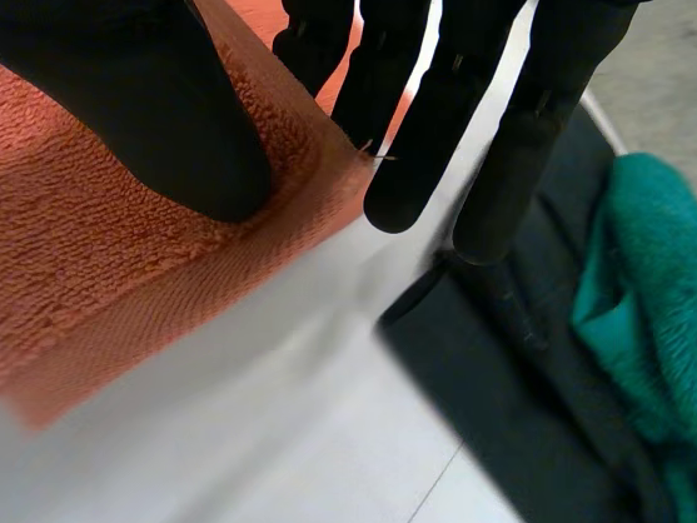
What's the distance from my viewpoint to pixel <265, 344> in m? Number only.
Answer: 0.202
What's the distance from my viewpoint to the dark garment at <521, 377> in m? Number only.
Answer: 0.244
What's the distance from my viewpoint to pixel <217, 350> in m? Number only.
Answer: 0.190
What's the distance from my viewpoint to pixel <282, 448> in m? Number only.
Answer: 0.198
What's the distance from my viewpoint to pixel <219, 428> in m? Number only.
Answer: 0.185
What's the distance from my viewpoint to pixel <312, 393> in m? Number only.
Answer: 0.209
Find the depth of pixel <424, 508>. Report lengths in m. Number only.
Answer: 0.227
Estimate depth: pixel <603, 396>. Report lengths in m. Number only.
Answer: 0.247
